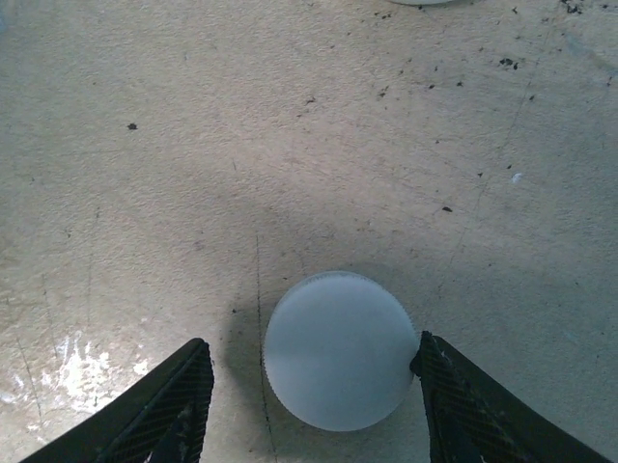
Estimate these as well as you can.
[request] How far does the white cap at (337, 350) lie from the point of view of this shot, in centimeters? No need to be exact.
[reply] Around 10cm.
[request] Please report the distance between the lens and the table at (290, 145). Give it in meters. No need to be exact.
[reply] Estimated at 0.11m.
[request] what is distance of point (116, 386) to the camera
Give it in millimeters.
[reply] Depth: 106mm.
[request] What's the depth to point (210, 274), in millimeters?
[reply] About 107mm from the camera.
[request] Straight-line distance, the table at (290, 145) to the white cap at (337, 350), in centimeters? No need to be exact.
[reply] Straight line: 6cm.
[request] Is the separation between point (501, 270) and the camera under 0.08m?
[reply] No
